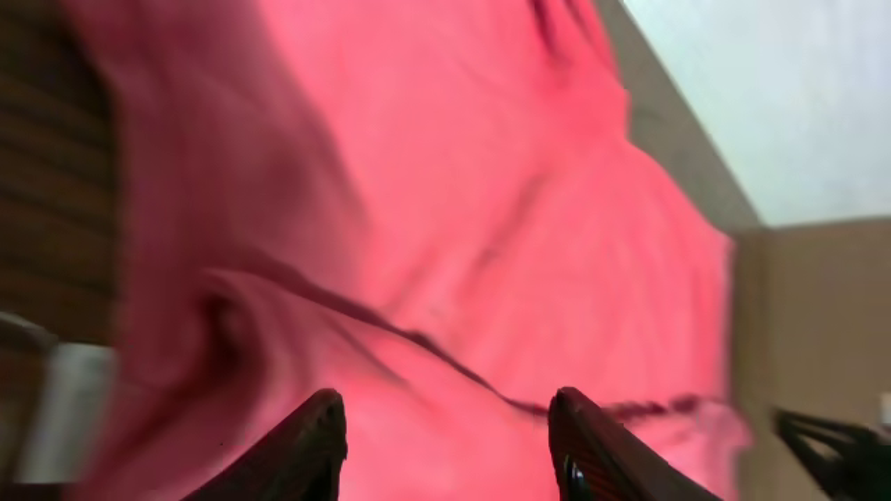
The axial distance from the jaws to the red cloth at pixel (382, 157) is 11.8 centimeters.
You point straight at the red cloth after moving 2.8 centimeters left and 2.4 centimeters up.
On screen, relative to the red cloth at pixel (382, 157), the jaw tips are lower.
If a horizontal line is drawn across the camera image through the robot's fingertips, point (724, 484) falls below it.
